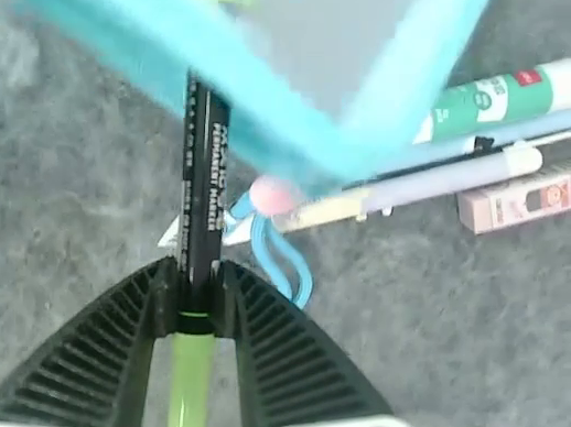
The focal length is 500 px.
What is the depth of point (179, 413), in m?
0.141
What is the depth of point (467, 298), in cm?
24.5
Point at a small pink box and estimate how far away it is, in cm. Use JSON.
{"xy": [521, 198], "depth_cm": 21.8}
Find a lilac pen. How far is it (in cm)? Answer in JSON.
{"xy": [461, 174], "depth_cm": 22.0}
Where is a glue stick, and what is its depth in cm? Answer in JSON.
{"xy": [494, 98], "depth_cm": 20.5}
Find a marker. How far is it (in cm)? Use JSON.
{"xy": [198, 176], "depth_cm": 13.0}
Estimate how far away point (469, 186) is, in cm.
22.3
